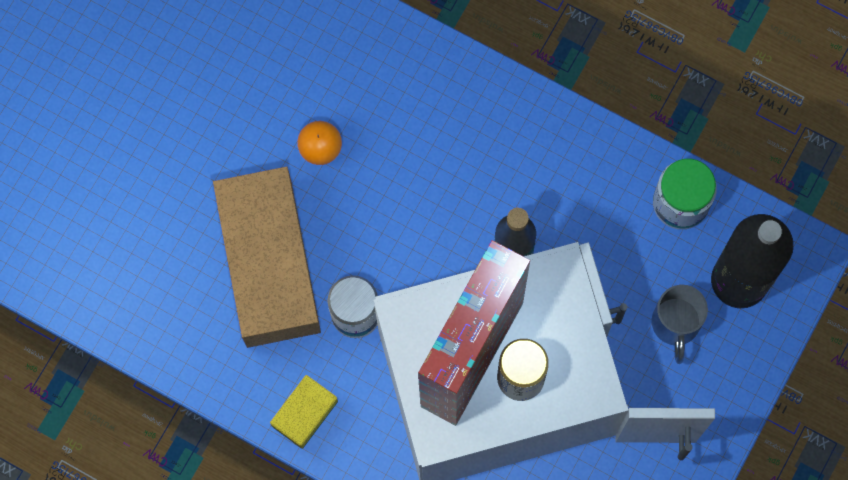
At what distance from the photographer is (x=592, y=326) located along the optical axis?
9.657 feet

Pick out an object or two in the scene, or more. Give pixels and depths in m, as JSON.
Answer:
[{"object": "box", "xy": [266, 257], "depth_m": 3.134}, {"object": "bottle", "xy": [752, 260], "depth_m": 2.951}]

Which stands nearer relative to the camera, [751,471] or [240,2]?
[240,2]

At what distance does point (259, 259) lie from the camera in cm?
313.3

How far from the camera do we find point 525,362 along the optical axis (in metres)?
2.81

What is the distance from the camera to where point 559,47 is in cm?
397.9

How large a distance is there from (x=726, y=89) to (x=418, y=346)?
48.91 inches

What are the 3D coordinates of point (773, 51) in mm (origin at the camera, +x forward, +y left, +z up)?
(3972, -655, 353)

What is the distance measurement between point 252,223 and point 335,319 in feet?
0.64

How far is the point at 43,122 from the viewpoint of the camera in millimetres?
3274

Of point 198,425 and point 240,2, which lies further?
point 198,425

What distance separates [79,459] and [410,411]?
3.555 ft

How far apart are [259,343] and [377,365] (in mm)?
180

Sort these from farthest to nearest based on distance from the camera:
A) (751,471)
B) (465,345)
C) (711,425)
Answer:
(751,471)
(711,425)
(465,345)

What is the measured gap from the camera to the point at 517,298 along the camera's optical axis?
280.3 cm

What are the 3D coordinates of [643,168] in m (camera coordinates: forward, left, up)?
(3.246, -0.336, 0.109)

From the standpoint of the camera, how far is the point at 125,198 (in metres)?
3.24

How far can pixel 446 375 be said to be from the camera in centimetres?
265.3
